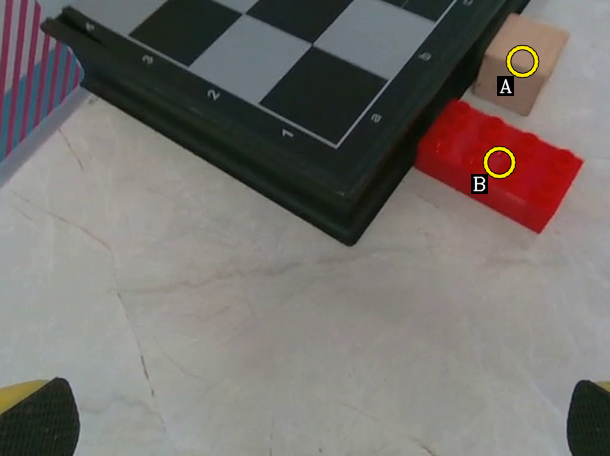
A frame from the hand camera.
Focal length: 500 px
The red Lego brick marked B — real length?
roughly 2.5 inches
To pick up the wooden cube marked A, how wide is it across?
roughly 1.2 inches
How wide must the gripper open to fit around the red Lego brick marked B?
roughly 1.4 inches
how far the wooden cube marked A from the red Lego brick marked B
roughly 1.9 inches
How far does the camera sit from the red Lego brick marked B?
roughly 8.5 inches
